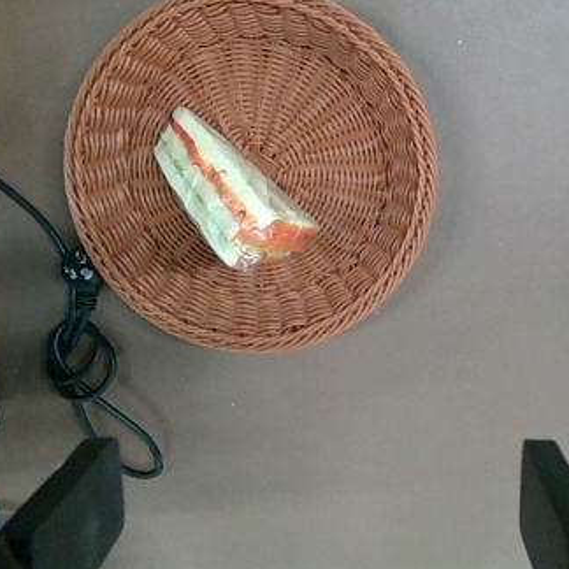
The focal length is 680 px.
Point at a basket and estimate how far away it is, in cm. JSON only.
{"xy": [355, 81], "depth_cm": 56.1}
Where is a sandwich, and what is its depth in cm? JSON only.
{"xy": [239, 190], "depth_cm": 49.0}
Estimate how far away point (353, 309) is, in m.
0.564
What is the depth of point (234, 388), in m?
0.633
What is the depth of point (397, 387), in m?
0.640
